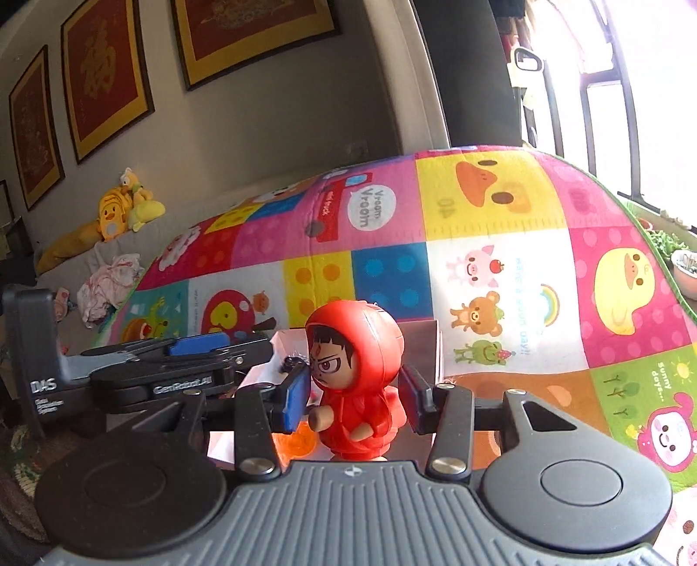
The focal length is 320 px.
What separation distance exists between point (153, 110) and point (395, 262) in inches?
57.83

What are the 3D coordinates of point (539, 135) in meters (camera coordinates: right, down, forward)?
(1.902, -1.624, 2.642)

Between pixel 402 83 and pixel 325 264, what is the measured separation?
403mm

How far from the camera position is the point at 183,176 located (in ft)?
4.16

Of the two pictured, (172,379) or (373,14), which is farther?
(373,14)

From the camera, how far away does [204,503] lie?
0.140 ft

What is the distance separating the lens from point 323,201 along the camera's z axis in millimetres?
487

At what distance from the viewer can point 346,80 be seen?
40.59 inches

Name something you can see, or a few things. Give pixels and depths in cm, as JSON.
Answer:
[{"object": "play mat", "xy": [488, 279], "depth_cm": 38.8}]

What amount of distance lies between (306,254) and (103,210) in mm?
1513

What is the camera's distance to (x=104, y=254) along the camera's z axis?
4.132 feet

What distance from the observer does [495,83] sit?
2.396 ft

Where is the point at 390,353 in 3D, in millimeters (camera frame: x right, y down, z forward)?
(15, 24, 129)

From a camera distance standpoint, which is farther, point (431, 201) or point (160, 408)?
point (431, 201)

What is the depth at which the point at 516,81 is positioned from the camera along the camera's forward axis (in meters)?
0.97

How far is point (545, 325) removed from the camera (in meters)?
0.36

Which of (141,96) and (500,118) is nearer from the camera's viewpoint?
(500,118)

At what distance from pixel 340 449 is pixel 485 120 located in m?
0.96
